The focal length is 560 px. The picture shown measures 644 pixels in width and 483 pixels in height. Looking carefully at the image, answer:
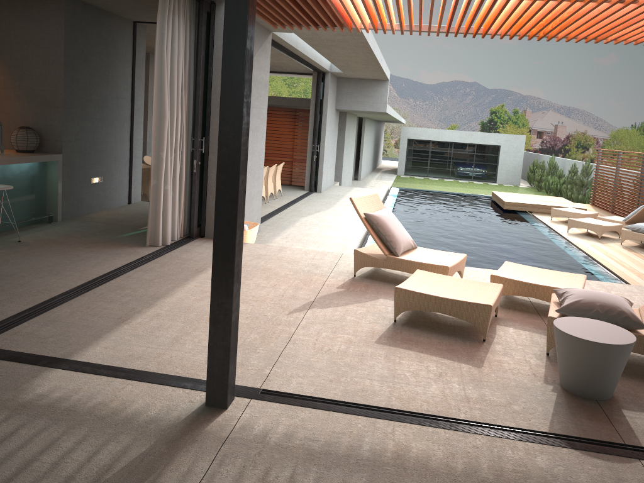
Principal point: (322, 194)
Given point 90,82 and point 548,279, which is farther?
point 90,82

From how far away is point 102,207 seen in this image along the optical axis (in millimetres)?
8440

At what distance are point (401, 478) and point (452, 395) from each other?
966 mm

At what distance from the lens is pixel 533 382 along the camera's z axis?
3.61m

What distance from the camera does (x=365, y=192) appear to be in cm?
1609

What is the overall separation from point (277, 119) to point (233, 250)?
17267 mm

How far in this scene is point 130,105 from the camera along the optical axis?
898 centimetres

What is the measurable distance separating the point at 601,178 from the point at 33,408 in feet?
55.4

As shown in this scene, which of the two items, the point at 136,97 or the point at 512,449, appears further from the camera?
the point at 136,97

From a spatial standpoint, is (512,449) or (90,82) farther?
(90,82)

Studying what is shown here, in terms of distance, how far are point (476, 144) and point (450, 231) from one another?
21518 millimetres

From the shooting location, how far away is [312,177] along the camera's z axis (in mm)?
15224

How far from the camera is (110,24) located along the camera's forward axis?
26.9ft

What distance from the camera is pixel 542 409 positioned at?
128 inches

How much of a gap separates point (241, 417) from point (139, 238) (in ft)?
14.2

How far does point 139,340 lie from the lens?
150 inches

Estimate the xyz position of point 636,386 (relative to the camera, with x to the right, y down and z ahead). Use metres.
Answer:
(2.07, 1.26, 3.65)

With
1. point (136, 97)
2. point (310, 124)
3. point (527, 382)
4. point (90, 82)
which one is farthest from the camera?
point (310, 124)

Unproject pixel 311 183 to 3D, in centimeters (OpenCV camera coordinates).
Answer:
(-28, -32, 1524)

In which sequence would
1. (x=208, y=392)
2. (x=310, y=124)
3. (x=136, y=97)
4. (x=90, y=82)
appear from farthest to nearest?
(x=310, y=124), (x=136, y=97), (x=90, y=82), (x=208, y=392)

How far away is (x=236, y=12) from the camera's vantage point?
2.71m

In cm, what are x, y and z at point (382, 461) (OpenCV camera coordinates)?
(28, 124, 259)

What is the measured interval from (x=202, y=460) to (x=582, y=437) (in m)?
1.96
